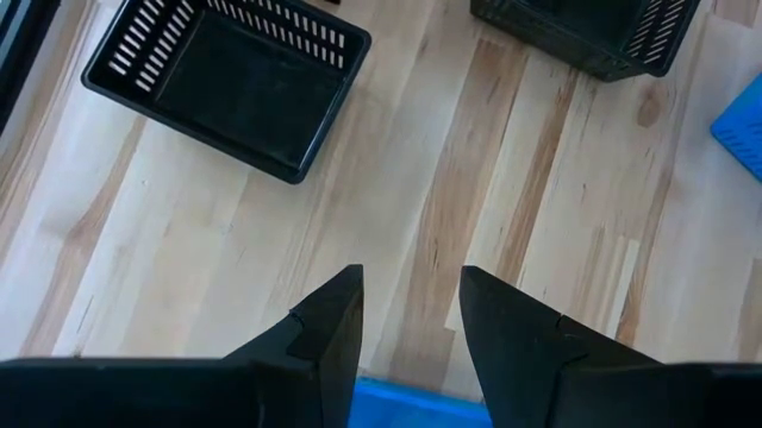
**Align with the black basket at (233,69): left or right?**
Left

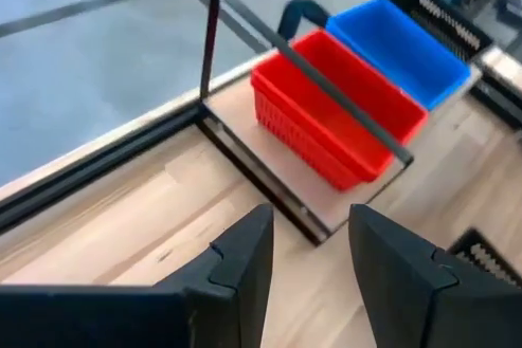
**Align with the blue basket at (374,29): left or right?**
Right

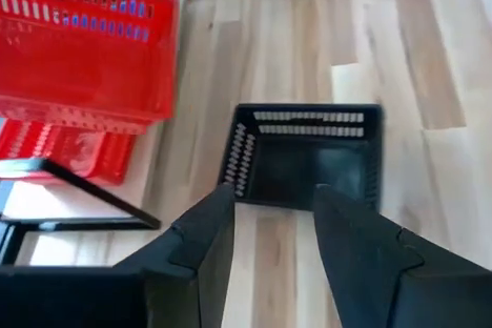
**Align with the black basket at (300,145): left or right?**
Right

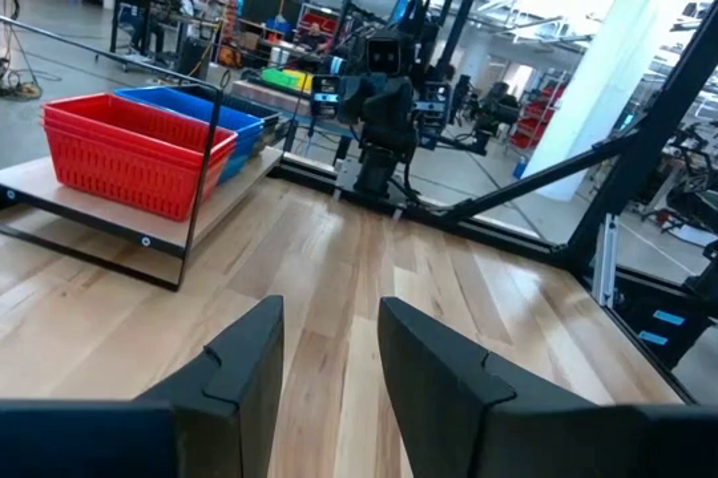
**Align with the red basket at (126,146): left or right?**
Left

